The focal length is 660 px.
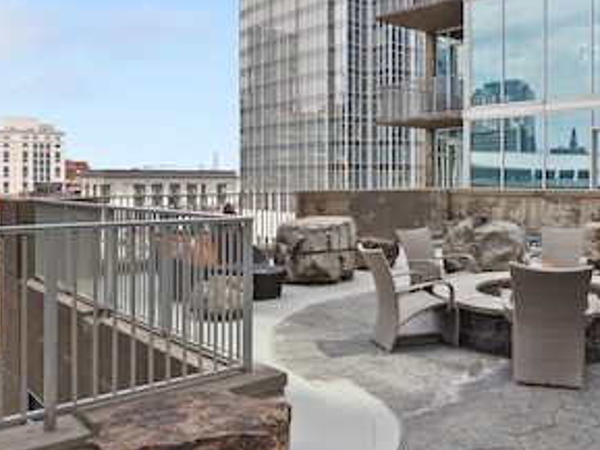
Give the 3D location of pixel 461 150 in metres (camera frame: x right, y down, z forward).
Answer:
(4.68, -2.14, 18.35)

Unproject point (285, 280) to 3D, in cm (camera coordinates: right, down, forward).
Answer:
(-16, 80, 971)

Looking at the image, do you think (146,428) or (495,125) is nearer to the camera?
(146,428)

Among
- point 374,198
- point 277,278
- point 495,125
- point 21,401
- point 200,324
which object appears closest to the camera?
point 21,401

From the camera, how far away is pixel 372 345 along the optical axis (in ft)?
20.3

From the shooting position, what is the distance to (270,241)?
11920mm

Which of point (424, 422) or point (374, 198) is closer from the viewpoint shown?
point (424, 422)

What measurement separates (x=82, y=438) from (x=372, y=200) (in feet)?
31.1

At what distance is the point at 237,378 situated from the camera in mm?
4765

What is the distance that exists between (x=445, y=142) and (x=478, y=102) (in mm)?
4019

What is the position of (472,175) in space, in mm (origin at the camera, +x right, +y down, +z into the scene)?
(4542, -1300, 16742)

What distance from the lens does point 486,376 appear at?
200 inches

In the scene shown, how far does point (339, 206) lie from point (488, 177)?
5670mm

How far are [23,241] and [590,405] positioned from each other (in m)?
3.71

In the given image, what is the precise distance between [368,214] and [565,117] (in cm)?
537

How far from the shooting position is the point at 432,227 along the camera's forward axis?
46.7 feet

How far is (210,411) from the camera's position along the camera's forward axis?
11.4 feet

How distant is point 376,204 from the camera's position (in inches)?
514

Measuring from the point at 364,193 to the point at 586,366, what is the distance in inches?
307

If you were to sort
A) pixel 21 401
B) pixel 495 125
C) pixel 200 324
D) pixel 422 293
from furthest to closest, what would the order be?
1. pixel 495 125
2. pixel 422 293
3. pixel 200 324
4. pixel 21 401

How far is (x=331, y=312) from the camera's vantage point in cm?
774

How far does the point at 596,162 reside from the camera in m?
13.6

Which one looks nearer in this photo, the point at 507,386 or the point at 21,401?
the point at 21,401
